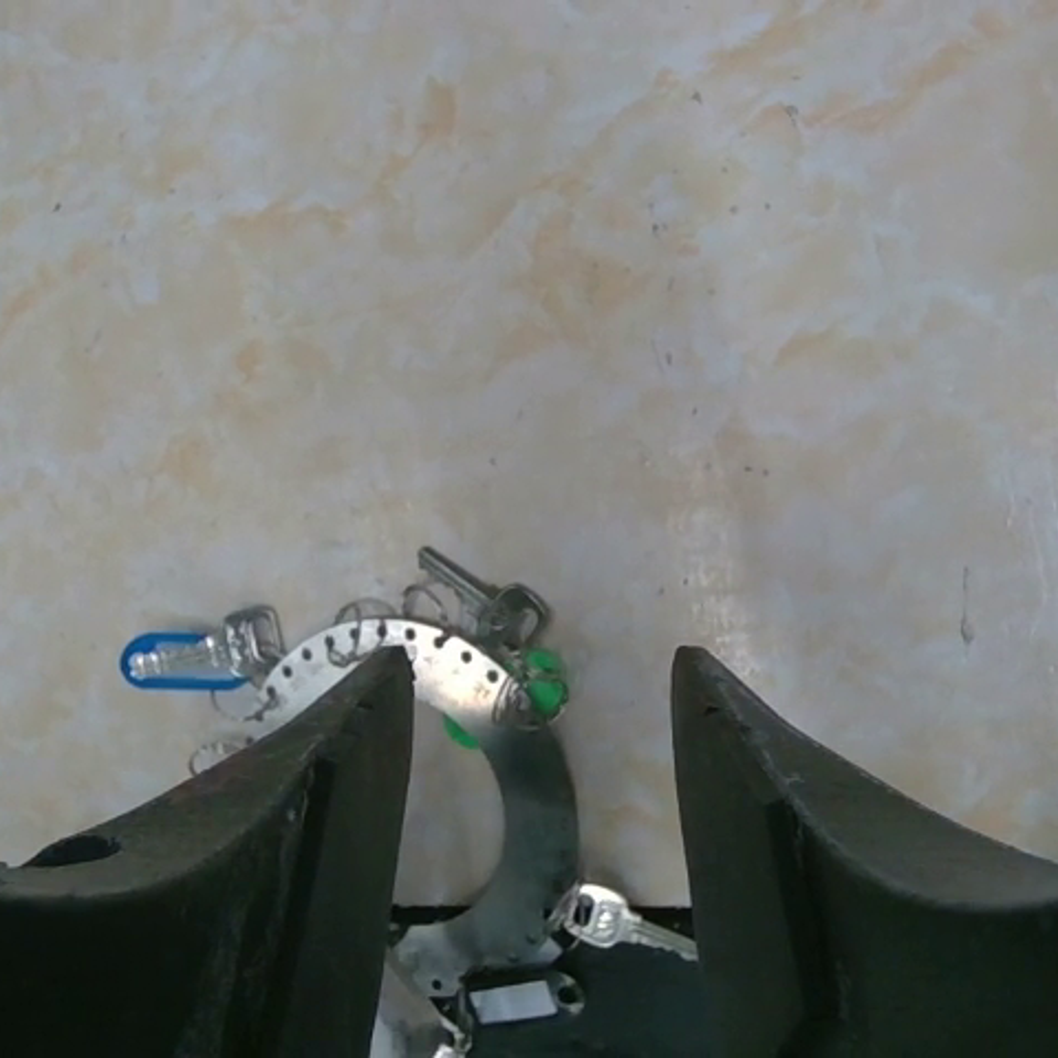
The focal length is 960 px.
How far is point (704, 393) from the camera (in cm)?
30.1
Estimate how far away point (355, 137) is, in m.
0.331
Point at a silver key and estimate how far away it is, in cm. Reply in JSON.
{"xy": [602, 920], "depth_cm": 32.2}
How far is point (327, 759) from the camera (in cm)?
9.6
